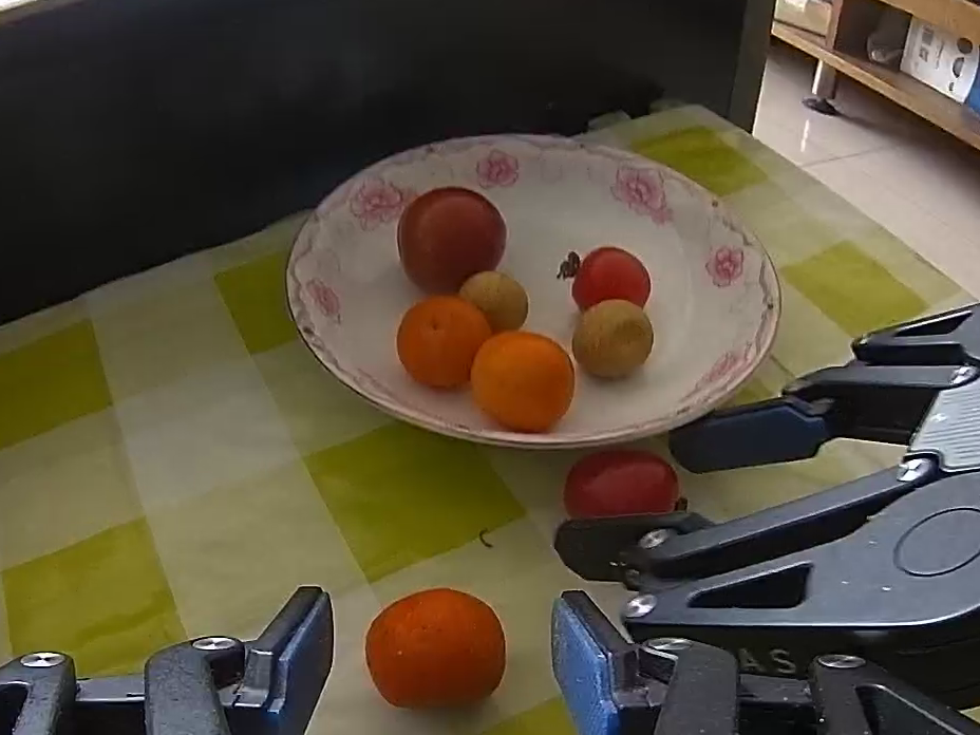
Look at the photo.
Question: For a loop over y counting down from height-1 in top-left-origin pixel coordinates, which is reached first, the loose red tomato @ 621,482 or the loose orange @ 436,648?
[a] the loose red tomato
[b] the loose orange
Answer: [b] the loose orange

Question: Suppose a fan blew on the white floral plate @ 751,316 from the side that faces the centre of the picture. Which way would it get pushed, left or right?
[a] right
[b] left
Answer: [a] right

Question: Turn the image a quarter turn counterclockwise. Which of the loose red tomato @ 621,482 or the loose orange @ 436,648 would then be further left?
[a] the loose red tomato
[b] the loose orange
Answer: [a] the loose red tomato

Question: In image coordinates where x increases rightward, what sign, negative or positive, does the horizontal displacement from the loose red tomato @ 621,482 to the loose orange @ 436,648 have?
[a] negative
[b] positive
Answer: [a] negative

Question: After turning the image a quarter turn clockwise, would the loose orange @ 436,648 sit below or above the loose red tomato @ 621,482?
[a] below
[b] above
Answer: [b] above

